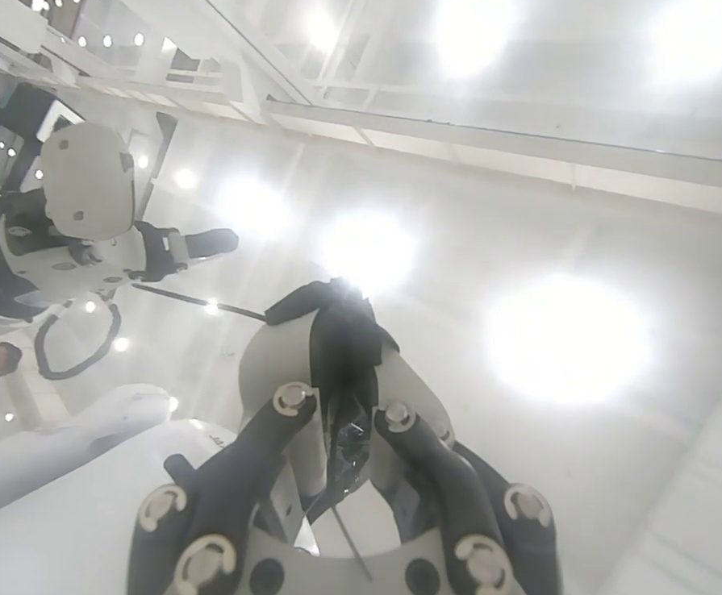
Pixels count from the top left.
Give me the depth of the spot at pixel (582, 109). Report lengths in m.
2.50m

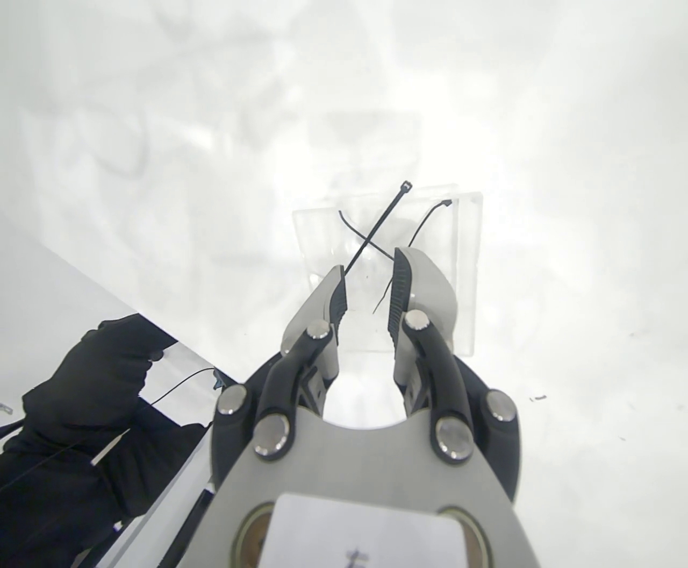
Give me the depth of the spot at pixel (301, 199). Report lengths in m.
0.16m

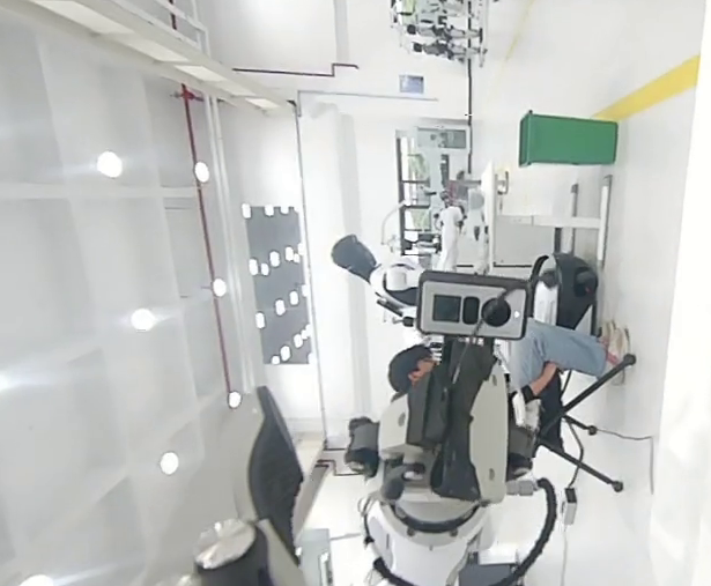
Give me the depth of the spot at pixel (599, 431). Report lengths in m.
2.46m

